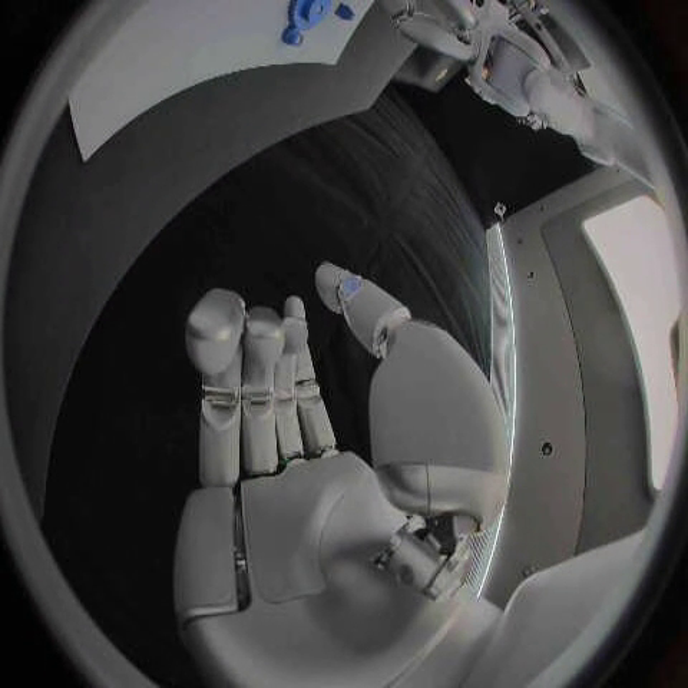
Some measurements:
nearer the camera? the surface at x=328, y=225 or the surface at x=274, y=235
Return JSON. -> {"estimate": "surface at x=274, y=235"}
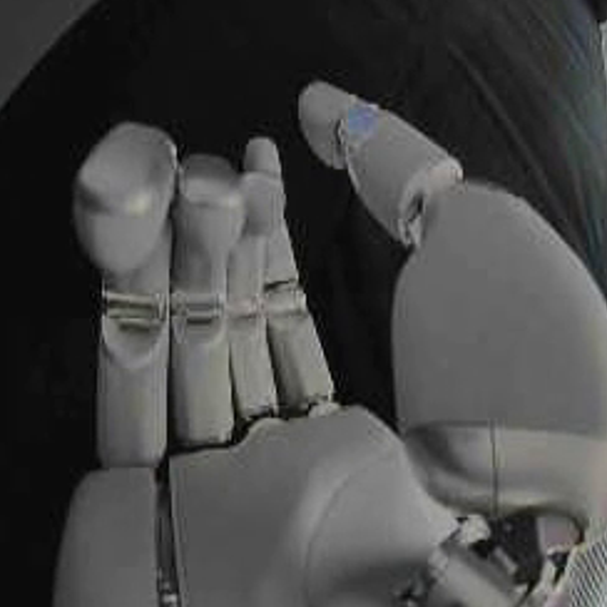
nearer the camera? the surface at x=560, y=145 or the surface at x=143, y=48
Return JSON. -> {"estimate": "surface at x=143, y=48"}
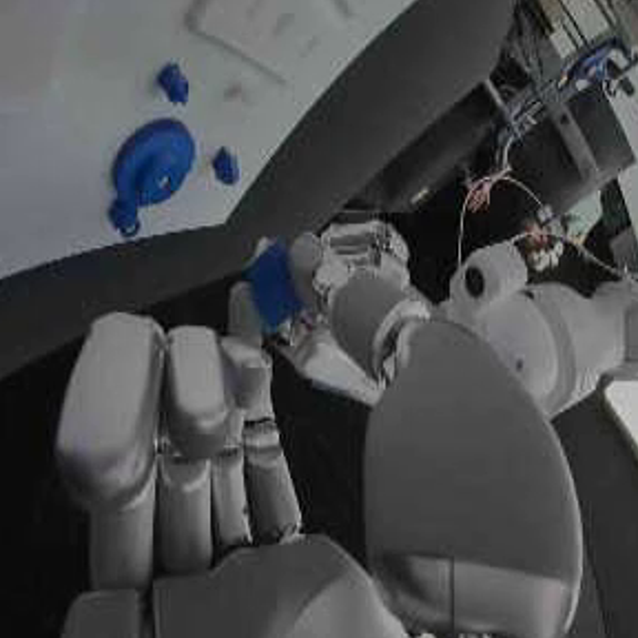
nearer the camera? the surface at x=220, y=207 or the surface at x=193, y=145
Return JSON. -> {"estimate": "surface at x=193, y=145"}
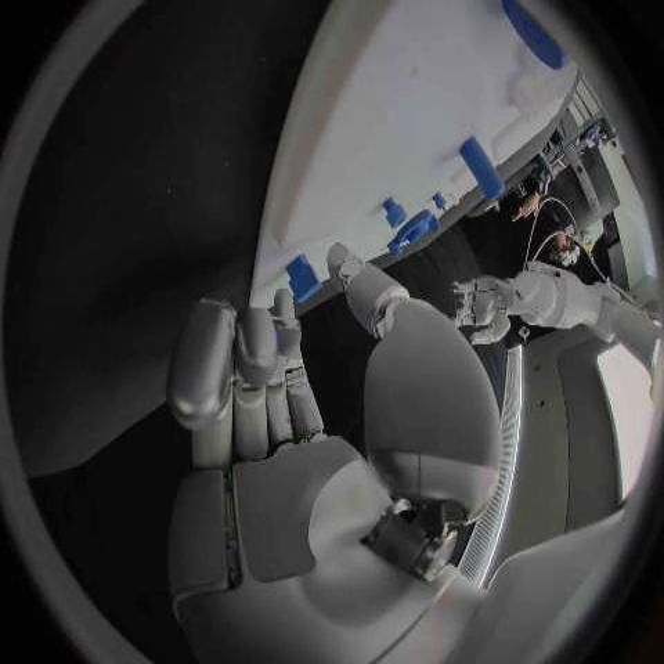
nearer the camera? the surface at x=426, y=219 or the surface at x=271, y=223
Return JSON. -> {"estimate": "surface at x=271, y=223"}
